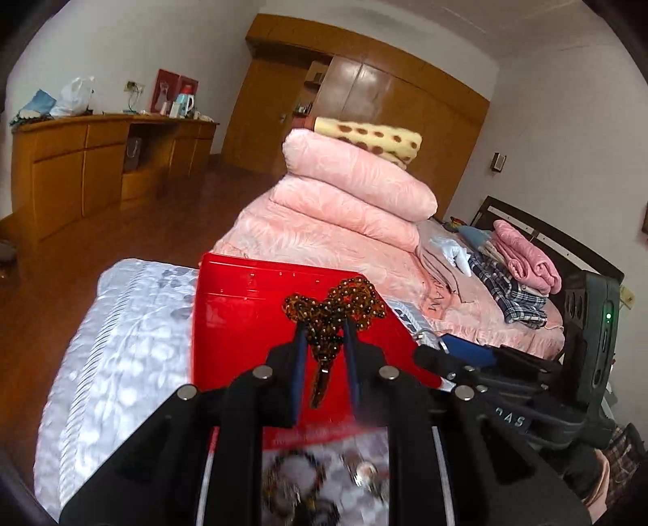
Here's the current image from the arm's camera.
(1) Is pixel <127, 228> further away from the camera than pixel <470, 185>?
Solution: no
(2) Can you tell me whether pixel <317, 351> or pixel <276, 411> is closer to the camera?
Solution: pixel <276, 411>
(3) Would pixel <166, 307> be more than 700 millimetres from the camera in this shot?
Solution: no
